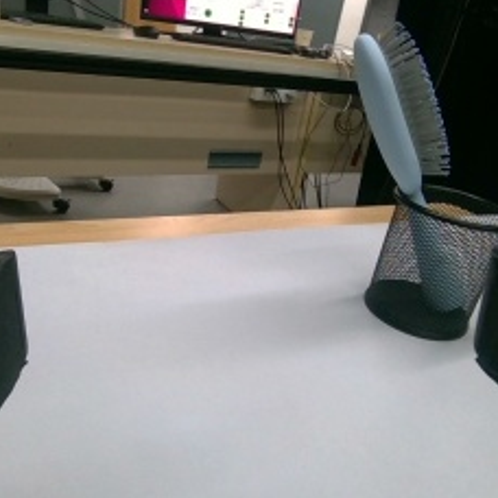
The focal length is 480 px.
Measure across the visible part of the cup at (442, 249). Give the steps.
Physical size ~ 12.3 cm
Endpoints: (414, 335), (462, 192)
Apparent size = sqrt((462 - 414)**2 + (335 - 192)**2) = 151 px
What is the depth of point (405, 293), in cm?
36.2
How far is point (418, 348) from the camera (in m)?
0.349
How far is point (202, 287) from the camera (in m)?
0.389
